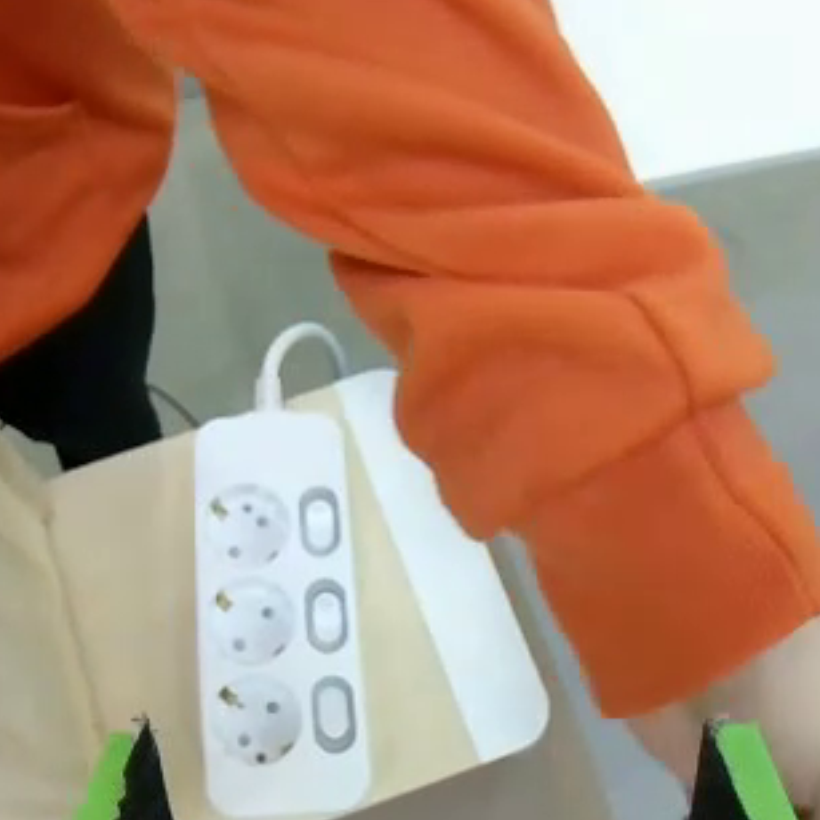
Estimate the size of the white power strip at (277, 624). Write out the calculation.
True span ≈ 17.5 cm
Edge pixels: (262, 412), (291, 812)
Span in pixels = √((291 - 262)² + (812 - 412)²) = 401 px
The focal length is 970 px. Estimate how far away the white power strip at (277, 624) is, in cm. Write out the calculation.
Distance = focal length · true span / span in pixels = 970 · 17.5 / 401 = 42.3 cm
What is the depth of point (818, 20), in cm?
69.2
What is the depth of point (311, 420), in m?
0.434
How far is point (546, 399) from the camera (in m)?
0.234
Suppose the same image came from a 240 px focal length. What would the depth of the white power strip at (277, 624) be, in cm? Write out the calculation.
Distance = focal length · true span / span in pixels = 240 · 17.5 / 401 = 10.5 cm
